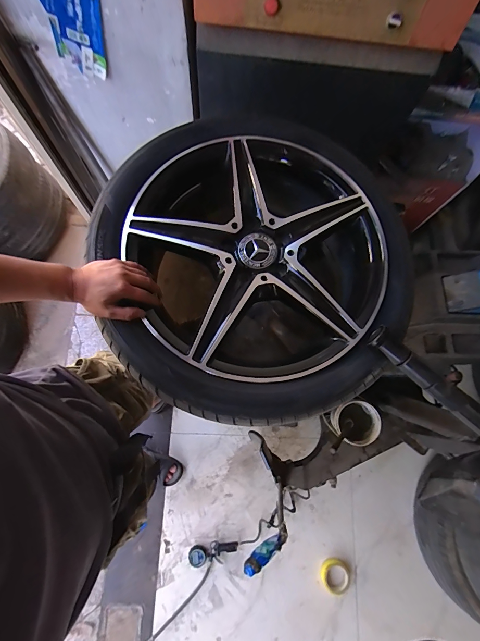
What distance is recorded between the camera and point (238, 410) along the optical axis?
49.4cm

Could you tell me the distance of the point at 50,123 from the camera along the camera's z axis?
2.677 ft

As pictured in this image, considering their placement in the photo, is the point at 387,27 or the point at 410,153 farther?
the point at 410,153

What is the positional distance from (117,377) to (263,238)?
411 mm

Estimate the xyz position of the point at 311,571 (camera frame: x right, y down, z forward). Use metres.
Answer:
(0.265, 0.938, 1.164)

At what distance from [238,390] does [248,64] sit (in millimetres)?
713

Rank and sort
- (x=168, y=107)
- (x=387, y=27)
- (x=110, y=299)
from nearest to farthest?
(x=110, y=299) → (x=387, y=27) → (x=168, y=107)

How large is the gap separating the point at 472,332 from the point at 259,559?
79.1 cm

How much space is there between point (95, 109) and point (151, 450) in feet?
3.69

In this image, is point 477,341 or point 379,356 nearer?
point 379,356

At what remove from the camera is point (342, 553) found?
1.17 m

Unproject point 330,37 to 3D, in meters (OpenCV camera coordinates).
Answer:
(0.189, -0.589, 0.650)

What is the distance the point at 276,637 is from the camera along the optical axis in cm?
112.1

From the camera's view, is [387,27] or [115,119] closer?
[387,27]

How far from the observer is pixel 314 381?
520 millimetres

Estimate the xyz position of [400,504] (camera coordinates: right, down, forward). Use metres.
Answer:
(0.651, 0.744, 1.264)

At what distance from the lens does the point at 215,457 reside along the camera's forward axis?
1.25 m

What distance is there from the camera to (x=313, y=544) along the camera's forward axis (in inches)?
46.63

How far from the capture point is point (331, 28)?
635mm

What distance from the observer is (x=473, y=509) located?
1.556ft

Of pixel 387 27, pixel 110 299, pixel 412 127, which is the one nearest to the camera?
pixel 110 299

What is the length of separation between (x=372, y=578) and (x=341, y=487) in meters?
0.36

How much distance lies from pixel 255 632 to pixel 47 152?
174.8cm
